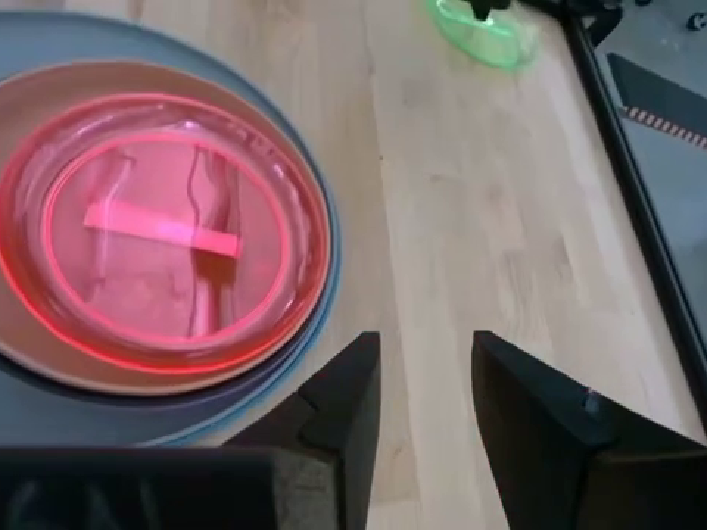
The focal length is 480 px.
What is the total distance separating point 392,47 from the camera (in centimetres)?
45.9

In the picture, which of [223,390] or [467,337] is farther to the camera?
[467,337]

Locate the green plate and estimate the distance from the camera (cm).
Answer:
[483, 34], 53.0 cm

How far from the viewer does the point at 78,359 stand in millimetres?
207

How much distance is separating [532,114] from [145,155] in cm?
40.2

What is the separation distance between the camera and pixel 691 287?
83.38 inches

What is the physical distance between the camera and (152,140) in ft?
0.876

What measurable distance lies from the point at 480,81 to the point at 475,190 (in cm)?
14.7

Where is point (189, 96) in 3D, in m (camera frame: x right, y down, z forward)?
(-0.094, -0.097, 0.279)

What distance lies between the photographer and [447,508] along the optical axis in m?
0.295

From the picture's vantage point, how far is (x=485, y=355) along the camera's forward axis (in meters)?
0.092

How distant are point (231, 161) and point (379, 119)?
0.552 ft

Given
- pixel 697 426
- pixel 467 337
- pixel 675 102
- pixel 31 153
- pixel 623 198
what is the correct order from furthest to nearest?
pixel 675 102, pixel 623 198, pixel 697 426, pixel 467 337, pixel 31 153

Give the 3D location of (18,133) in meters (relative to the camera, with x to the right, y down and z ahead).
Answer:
(-0.159, -0.063, 0.235)

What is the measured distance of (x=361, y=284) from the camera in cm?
33.6

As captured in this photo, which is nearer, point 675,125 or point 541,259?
point 541,259

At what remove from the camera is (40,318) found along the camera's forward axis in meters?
0.206

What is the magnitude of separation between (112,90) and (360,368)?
24.7 cm
